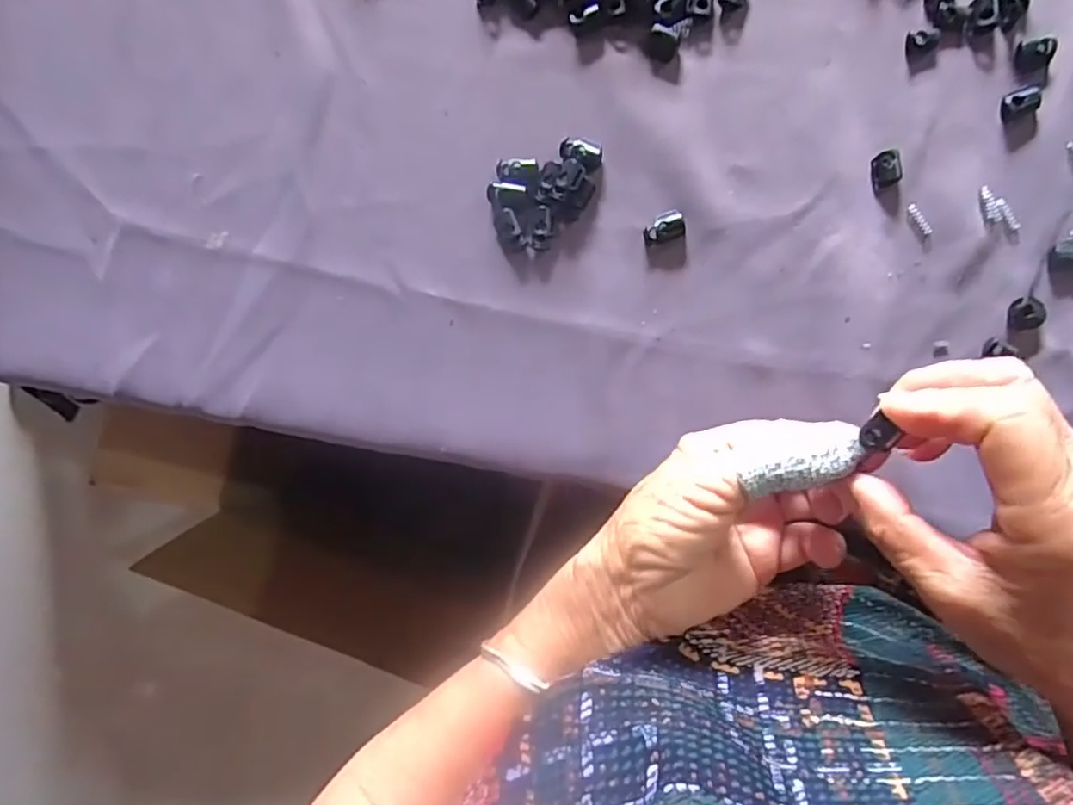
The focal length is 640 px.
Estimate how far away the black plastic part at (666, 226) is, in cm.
32.0
